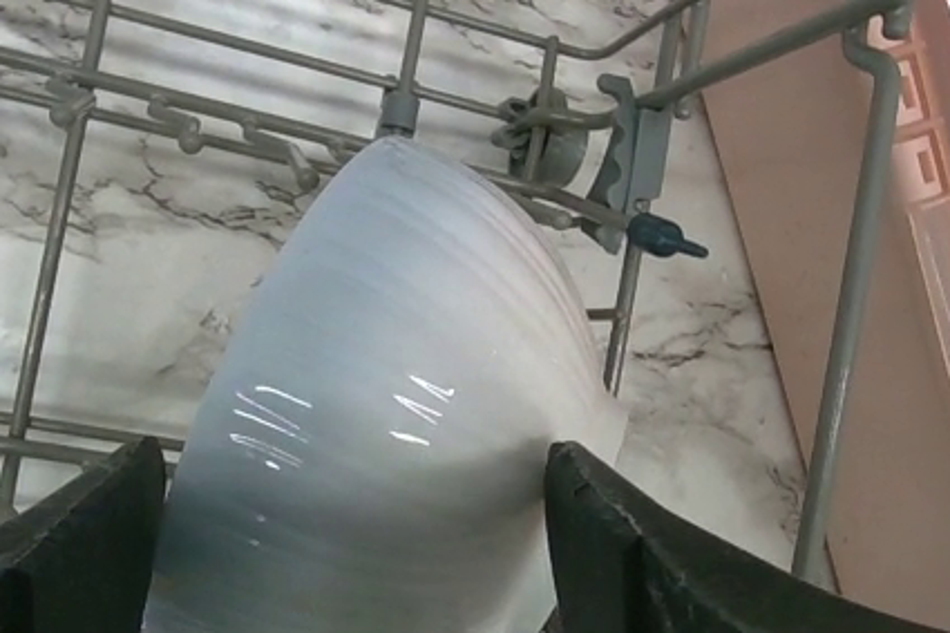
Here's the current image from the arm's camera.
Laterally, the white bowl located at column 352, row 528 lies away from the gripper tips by 0.1 centimeters left.
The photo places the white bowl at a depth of 13.6 centimeters.
